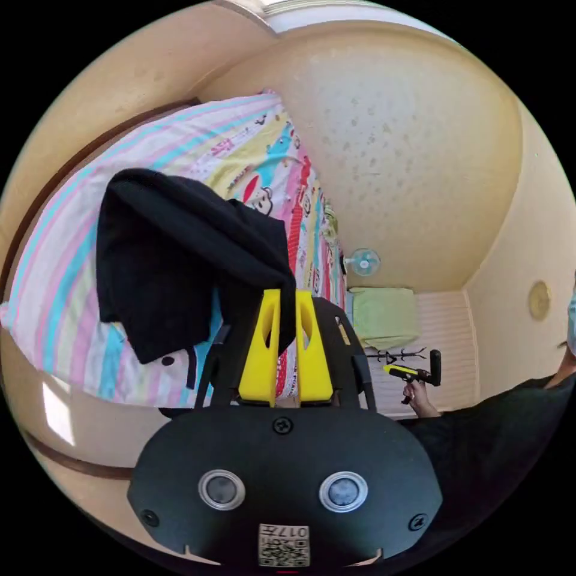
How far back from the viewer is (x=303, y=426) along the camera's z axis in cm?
4.5

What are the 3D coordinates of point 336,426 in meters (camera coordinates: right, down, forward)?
(0.015, 0.044, 0.045)

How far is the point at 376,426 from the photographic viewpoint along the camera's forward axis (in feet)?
0.14

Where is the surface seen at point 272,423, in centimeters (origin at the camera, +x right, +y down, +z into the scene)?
(-0.7, 4.3, 4.6)

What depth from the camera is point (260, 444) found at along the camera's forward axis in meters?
0.04

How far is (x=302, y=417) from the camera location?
0.05 m

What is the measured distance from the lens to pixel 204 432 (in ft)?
0.13

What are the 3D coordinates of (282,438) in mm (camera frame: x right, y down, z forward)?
(-3, 46, 42)

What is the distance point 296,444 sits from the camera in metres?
0.04

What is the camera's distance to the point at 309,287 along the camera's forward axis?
81.6 centimetres

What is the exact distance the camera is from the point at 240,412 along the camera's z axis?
0.05 metres

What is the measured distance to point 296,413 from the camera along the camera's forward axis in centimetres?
5.0
